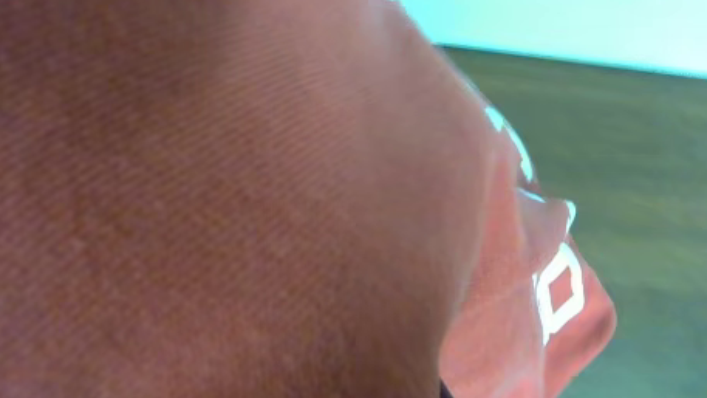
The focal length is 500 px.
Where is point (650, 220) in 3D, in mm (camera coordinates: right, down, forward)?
(195, 14, 327)

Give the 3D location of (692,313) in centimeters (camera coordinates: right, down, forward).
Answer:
(21.6, 7.3, 31.7)

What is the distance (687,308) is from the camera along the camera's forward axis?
1.043 feet

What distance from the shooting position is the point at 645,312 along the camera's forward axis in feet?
1.040

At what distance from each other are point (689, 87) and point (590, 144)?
85 mm

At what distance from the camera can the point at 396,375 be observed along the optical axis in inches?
2.70

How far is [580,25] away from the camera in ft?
1.001

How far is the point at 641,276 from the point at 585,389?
80mm

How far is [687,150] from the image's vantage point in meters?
0.336

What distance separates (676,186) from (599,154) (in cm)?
5.5

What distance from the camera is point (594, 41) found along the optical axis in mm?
321

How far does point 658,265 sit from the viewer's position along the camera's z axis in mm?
322

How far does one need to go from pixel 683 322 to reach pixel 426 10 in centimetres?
25.5

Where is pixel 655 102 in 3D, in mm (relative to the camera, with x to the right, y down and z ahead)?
(208, -66, 341)

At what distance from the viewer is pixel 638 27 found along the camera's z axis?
0.305 meters

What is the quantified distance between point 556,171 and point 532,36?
0.294 feet

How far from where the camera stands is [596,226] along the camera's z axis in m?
0.327

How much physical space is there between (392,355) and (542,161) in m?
0.294
